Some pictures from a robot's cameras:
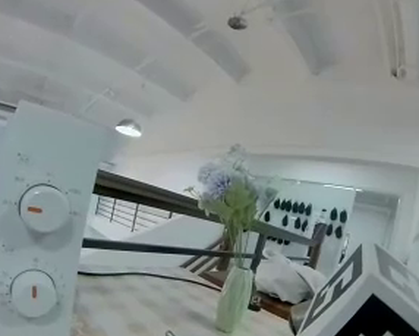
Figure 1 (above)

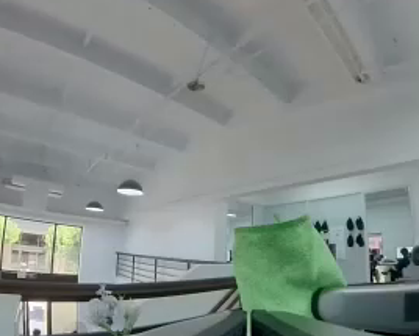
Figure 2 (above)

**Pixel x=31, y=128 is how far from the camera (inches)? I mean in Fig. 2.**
177.8

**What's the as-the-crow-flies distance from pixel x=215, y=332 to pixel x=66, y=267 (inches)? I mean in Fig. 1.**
11.8

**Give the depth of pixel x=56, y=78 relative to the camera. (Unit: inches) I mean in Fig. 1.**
172.4

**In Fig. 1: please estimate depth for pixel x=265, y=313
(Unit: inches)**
18.9

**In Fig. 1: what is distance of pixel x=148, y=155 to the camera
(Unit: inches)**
213.8

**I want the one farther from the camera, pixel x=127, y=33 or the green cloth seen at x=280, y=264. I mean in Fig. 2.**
pixel x=127, y=33

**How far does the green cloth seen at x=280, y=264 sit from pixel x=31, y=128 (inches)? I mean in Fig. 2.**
230.1

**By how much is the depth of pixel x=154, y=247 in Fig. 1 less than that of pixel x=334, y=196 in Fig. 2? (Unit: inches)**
144.0

